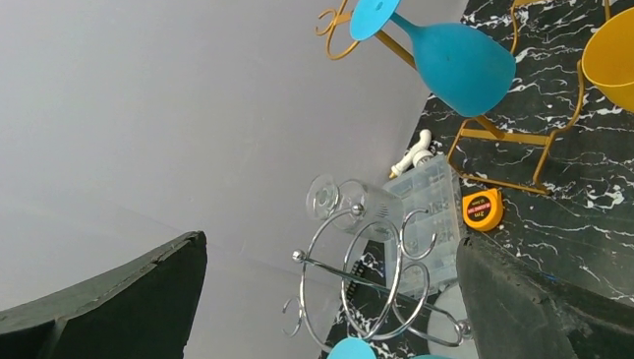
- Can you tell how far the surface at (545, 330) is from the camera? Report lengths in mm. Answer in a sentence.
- In this image, the depth of the surface at (545, 330) is roughly 84 millimetres.
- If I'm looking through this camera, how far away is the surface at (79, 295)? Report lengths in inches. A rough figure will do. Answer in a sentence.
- Along the camera's viewing axis, the surface at (79, 295) is 4 inches out.
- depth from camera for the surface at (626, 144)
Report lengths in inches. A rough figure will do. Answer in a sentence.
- Measured from the camera, the surface at (626, 144) is 19 inches away.
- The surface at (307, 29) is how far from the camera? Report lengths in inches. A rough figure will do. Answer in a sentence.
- The z-distance from the camera to the surface at (307, 29) is 27 inches.
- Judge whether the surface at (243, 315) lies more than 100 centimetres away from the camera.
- No.
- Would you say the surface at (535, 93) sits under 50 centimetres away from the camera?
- No.
